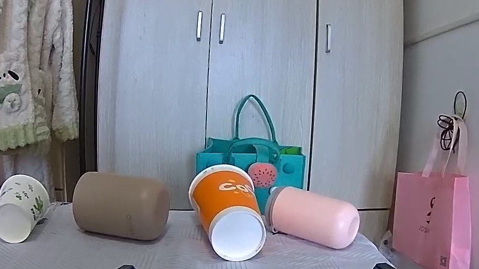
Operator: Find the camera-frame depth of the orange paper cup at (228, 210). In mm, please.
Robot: About 362 mm.
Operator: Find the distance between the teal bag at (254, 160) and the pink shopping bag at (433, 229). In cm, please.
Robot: 52.4 cm
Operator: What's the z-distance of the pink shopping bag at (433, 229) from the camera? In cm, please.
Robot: Roughly 87.8 cm from the viewpoint.
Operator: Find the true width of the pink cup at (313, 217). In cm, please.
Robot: Maybe 5.8 cm.
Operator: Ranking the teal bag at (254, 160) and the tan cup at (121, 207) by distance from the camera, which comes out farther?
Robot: I think the teal bag.
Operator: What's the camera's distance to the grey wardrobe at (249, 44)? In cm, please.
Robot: The grey wardrobe at (249, 44) sits about 105.8 cm away.
